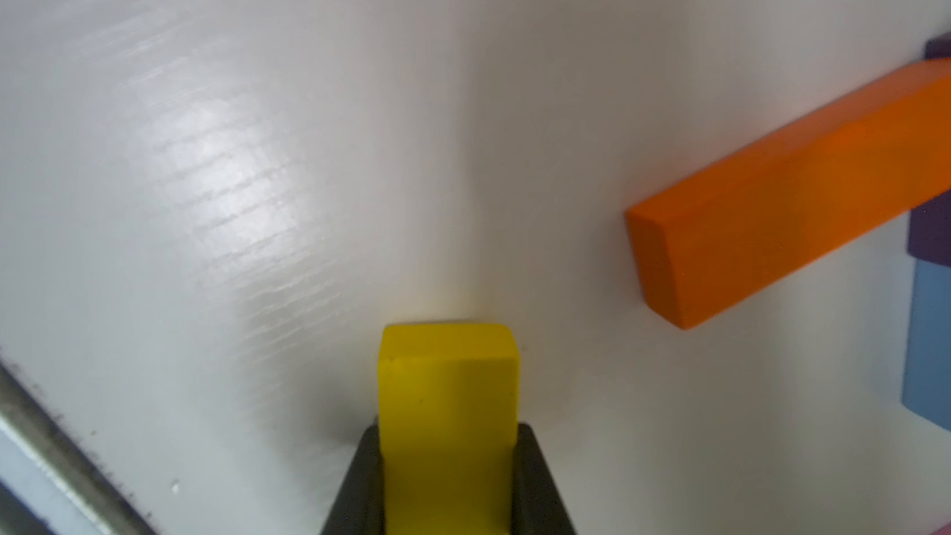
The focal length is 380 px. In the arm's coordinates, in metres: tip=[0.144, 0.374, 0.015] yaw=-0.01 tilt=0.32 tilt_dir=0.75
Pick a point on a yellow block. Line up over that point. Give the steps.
Yellow block: pixel (447, 403)
Where the gripper would land: (439, 457)
Error right in the image ≈ -0.001 m
Error up in the image ≈ 0.023 m
Image right, in the arm's axes = (cos(yaw), sin(yaw)) = (cos(-0.01), sin(-0.01)) = (1.000, -0.010)
Image up, in the arm's axes = (-sin(yaw), cos(yaw)) = (0.010, 1.000)
Move = error right * image right + error up * image up = -0.001 * (1.000, -0.010) + 0.023 * (0.010, 1.000) = (-0.001, 0.023) m
New position = tip + move = (0.144, 0.374) + (-0.001, 0.023) = (0.143, 0.397) m
Distance to move = sqrt((-0.001)^2 + 0.023^2) = 0.023 m
Lined up to begin with (within 0.02 m)? 0.023 >= 0.02, so no
